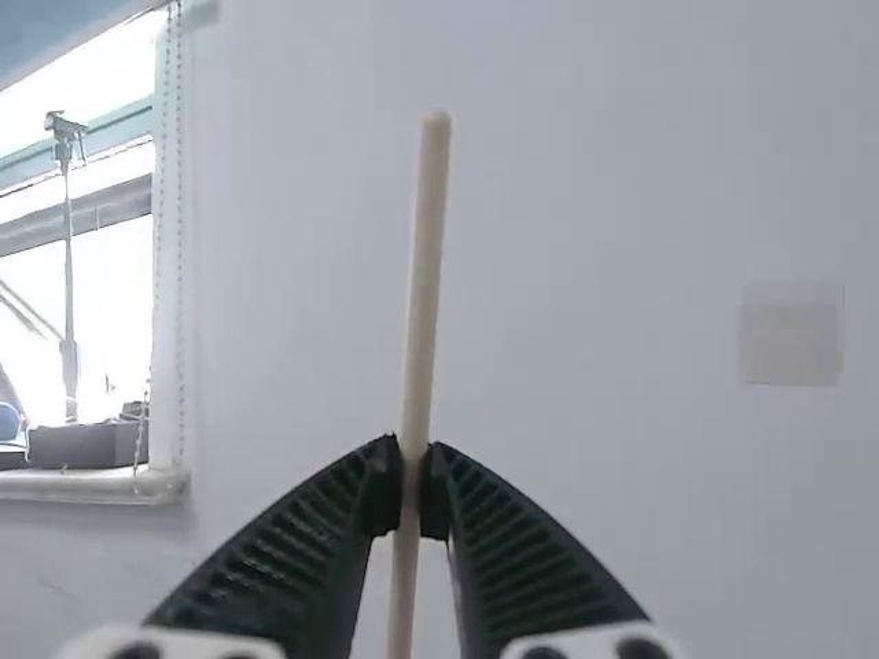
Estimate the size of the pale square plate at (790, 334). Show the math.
True size ≈ 6.5 cm
Edges: (791, 284), (791, 385)
Apparent size = 385 − 284 = 101 px
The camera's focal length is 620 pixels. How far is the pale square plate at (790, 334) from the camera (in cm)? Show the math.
Distance from the camera = focal length × true size ÷ apparent size = 620 × 6.5 ÷ 101 = 39.9 cm
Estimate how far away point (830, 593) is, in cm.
38.4
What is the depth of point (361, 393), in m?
0.56
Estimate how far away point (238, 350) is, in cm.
62.7
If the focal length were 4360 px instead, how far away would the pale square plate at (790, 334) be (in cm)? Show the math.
Distance from the camera = focal length × true size ÷ apparent size = 4360 × 6.5 ÷ 101 = 280.6 cm
